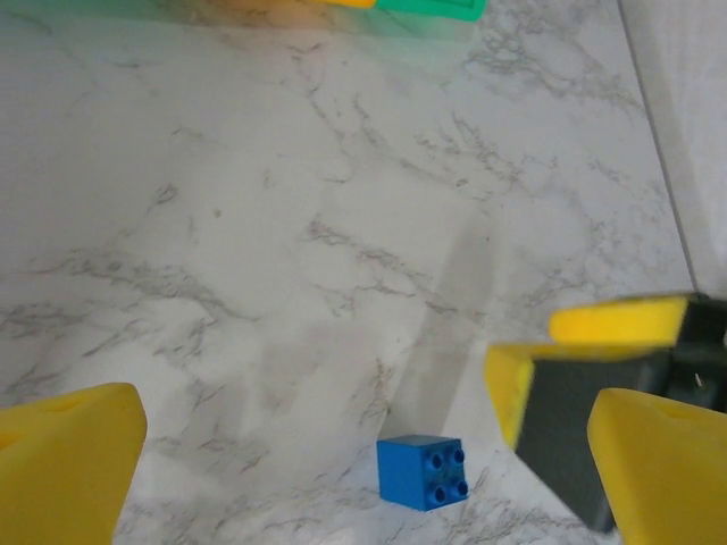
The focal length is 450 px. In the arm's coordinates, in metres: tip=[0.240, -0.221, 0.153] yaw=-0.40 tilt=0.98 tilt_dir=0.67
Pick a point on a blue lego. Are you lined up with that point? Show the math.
Blue lego: pixel (420, 466)
Where the gripper would land if it went straight down: (189, 406)
Error right in the picture: about 0.108 m
Error up in the picture: about -0.027 m
Picture right, in the arm's axes = (cos(yaw), sin(yaw)) = (cos(-0.40), sin(-0.40)) = (0.921, -0.389)
Picture up, in the arm's axes = (-sin(yaw), cos(yaw)) = (0.389, 0.921)
Move = error right * picture right + error up * picture up = 0.108 * (0.921, -0.389) + (-0.027) * (0.389, 0.921) = (0.089, -0.067) m
New position = tip + move = (0.240, -0.221) + (0.089, -0.067) = (0.329, -0.288) m
Distance to move = sqrt(0.089^2 + (-0.067)^2) = 0.111 m
Lined up (within 0.02 m)? 0.111 >= 0.02, so no
